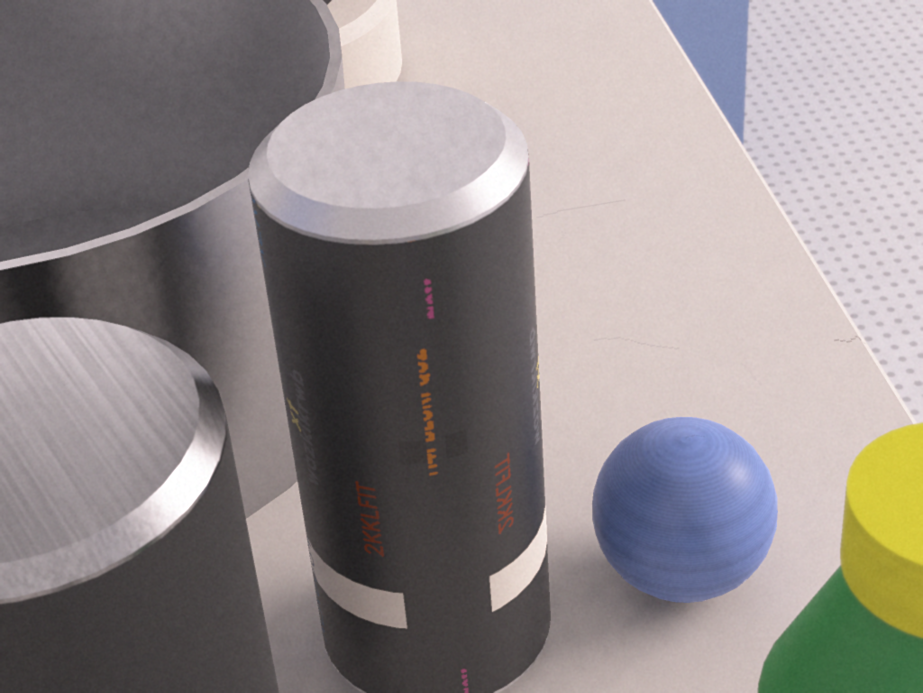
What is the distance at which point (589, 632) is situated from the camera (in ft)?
1.34

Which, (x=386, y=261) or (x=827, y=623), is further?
(x=386, y=261)

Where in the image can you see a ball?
(684, 509)

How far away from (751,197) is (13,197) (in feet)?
0.75

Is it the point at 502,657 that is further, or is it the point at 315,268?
the point at 502,657

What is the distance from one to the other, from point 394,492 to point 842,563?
12.5 cm

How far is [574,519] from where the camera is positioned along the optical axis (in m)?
0.44

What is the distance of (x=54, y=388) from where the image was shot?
316mm

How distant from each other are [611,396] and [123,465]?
0.20 metres

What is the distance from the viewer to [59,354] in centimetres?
32.4

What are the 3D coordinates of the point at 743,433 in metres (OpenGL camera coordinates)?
(0.074, -0.023, -0.461)

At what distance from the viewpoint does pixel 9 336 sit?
0.33m

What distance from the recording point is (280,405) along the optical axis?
1.438ft

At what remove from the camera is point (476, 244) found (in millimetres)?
319

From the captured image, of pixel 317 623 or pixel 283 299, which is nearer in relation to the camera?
pixel 283 299

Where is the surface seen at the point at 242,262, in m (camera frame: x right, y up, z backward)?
(-0.051, 0.019, -0.406)

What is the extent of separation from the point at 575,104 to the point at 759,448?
18.3 centimetres

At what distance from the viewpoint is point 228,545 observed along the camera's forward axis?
313 mm
